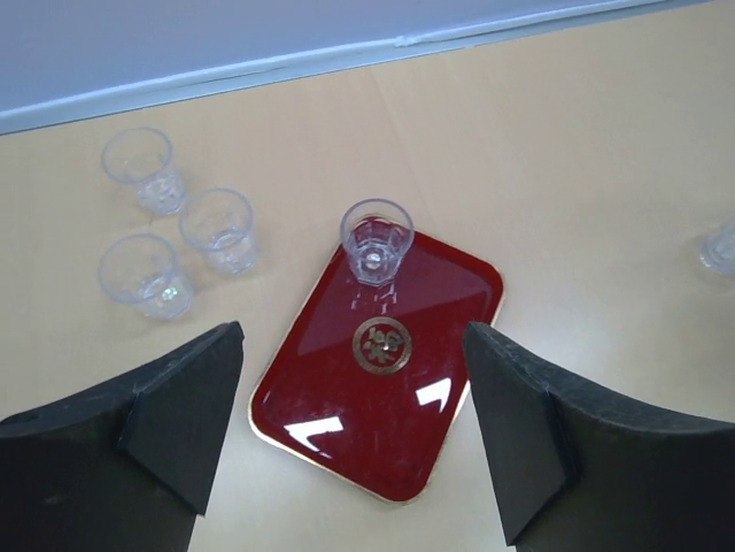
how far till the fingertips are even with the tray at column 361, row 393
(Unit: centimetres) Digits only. 9.4
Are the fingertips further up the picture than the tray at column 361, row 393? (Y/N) Y
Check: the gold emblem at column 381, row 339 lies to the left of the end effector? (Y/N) N
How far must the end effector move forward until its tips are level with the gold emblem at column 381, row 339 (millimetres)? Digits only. 142
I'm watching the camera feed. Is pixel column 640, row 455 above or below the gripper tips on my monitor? below
